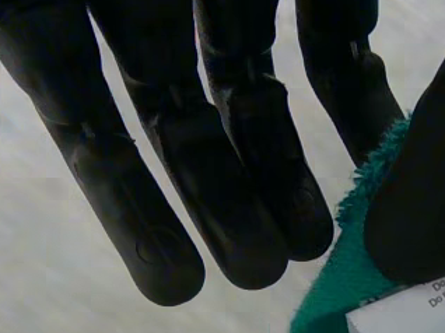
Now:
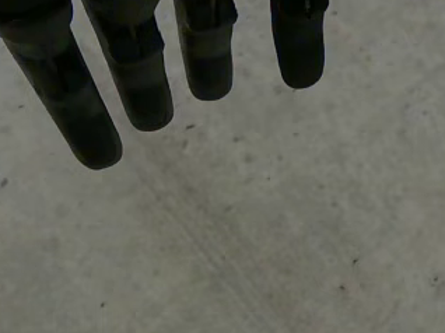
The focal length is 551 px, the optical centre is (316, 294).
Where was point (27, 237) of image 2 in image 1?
[24, 177]
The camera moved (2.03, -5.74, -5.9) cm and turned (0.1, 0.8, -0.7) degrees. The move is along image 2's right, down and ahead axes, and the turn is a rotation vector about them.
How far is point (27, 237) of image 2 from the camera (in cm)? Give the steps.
Match in image 1: (24, 177)
Lens distortion: small
Without the rotation = (24, 177) rotated by (-0.1, -0.8, 0.7) degrees = (16, 173)
Parallax in y = 173 − 237 = -64 px
Pixels from centre = 173 − 294 = -121 px
Depth = (focal length × move down − pixels from centre × move ahead) / parallax = (551 × (-5.74) − (-121) × (-5.9)) / (-64) = (-3162.74 − 713.9) / (-64) = -3876.64 / (-64) = 60.6 cm
